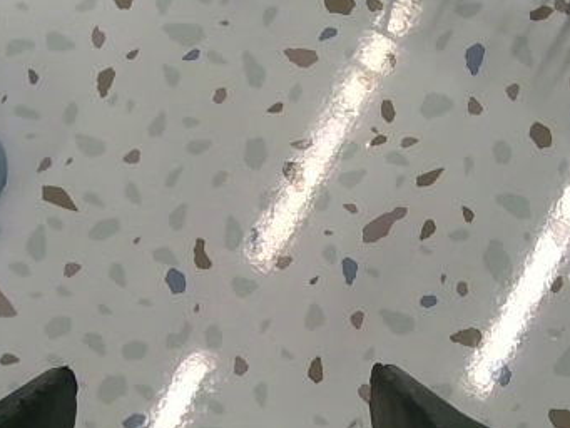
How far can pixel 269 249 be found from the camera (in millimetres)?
391

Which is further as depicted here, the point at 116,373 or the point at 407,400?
the point at 116,373

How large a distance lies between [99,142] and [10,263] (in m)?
0.093

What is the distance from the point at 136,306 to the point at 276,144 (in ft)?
0.426

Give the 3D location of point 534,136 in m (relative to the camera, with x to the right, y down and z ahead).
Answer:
(0.147, -0.045, 0.395)

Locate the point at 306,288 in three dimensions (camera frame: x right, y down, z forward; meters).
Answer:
(0.013, 0.044, 0.386)

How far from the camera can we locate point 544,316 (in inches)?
14.84

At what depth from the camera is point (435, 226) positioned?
389 millimetres

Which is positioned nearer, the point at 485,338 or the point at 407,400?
the point at 407,400

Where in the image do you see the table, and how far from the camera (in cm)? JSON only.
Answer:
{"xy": [226, 413], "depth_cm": 37.6}

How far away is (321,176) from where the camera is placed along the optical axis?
397mm

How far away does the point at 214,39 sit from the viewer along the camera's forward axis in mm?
414

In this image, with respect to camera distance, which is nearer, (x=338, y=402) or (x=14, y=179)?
(x=338, y=402)

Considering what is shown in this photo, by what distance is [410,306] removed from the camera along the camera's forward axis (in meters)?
0.381

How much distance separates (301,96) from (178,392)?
0.635ft

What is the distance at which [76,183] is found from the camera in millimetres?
403

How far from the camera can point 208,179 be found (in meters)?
0.400

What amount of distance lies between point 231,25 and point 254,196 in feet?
0.357
